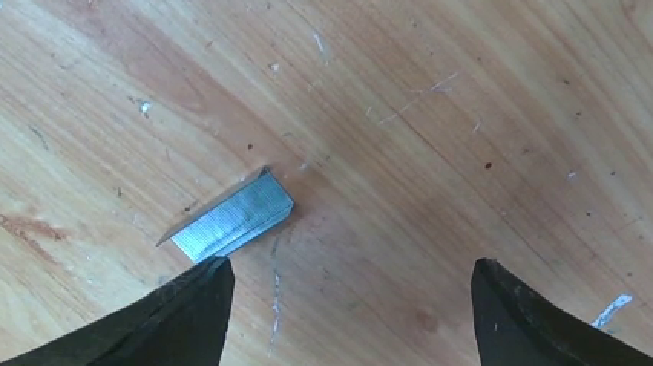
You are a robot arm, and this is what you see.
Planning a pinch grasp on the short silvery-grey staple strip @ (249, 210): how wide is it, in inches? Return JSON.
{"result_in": 0.5}
